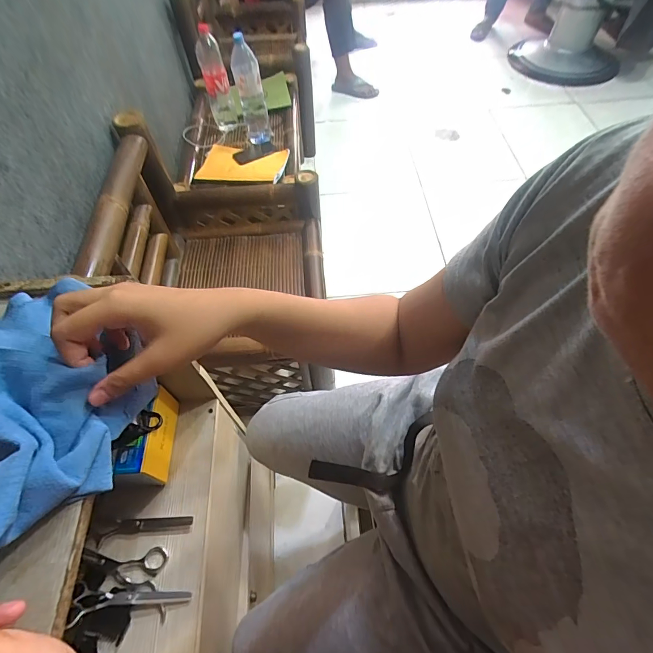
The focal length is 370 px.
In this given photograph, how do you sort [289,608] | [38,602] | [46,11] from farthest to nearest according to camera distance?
[46,11] → [289,608] → [38,602]

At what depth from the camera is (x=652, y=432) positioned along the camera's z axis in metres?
0.160

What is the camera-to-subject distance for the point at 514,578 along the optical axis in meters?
0.225

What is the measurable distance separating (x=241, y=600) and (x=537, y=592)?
626 millimetres

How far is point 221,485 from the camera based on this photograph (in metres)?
0.680

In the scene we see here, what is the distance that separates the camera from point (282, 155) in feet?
4.061

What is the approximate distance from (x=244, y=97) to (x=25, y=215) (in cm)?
82.0

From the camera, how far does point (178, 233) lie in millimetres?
1114

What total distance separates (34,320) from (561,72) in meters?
2.389

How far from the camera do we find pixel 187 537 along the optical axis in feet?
1.558

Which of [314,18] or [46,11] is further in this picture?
[314,18]

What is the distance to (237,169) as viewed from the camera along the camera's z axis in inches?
48.20

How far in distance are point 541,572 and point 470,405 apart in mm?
106

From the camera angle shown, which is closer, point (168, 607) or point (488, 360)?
point (488, 360)

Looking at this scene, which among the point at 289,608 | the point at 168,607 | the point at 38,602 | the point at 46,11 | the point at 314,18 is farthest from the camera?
the point at 314,18

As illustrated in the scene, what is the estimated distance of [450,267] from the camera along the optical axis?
335 mm

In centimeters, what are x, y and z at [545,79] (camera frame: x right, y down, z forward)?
(107.4, -121.6, 182.3)

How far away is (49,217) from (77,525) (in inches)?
25.59

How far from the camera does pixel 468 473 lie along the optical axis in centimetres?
27.1

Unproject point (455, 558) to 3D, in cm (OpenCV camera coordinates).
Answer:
(12.5, 22.4, 35.9)

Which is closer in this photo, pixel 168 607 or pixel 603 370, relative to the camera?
pixel 603 370

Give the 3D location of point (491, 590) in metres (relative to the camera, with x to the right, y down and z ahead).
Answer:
(0.107, 0.172, 0.242)

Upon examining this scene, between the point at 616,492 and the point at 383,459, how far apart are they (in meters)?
0.367
